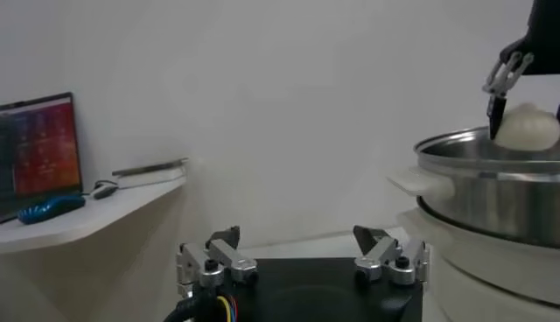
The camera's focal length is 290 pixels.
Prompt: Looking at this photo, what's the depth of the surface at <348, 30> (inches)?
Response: 24

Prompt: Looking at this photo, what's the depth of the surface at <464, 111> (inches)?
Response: 24

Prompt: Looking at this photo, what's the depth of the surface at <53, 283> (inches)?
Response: 32

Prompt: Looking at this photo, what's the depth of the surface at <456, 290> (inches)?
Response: 13

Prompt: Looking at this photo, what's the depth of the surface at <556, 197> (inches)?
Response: 9

